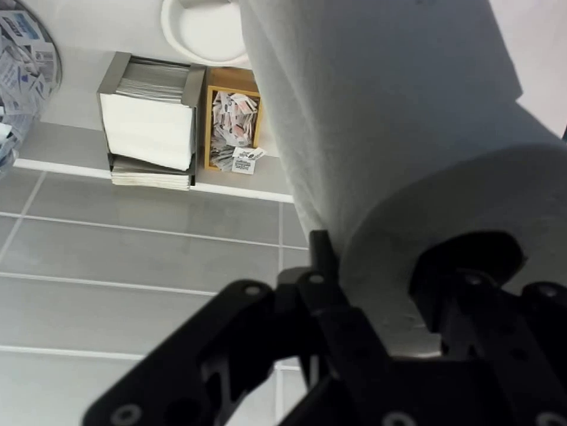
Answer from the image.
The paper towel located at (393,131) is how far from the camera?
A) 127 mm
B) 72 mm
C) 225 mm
A
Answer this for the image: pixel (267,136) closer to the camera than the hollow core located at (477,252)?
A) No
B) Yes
A
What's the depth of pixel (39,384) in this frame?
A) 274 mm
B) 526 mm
B
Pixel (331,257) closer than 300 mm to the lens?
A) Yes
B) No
A
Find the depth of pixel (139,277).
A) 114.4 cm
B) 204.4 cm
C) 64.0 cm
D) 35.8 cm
C
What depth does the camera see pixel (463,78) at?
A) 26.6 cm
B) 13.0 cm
B
